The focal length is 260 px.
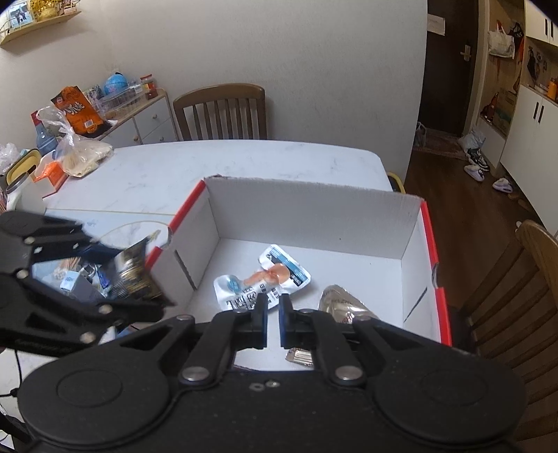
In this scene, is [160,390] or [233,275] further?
[233,275]

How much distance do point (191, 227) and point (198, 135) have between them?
87.1 centimetres

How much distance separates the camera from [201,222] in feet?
0.981

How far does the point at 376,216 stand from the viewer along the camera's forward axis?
0.276 metres

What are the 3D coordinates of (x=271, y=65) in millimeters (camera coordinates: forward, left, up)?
(807, 39, 664)

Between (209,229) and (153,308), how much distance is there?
0.150 meters

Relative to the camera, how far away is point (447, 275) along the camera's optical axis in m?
1.114

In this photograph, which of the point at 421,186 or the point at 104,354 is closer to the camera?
the point at 104,354

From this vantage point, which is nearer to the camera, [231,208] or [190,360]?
[190,360]

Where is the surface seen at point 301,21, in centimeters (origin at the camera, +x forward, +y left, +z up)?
(66.5, -7.0, 78.4)

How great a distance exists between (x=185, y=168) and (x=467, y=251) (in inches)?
56.57

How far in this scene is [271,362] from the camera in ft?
0.788

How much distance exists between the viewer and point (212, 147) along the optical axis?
550 mm

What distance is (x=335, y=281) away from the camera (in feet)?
0.996

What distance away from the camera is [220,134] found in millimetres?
1011

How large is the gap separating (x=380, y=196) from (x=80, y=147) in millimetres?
712

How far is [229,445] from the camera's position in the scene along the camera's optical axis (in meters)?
0.036

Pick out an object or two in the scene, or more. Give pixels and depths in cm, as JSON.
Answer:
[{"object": "white pouch", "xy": [264, 282], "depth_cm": 28.7}]
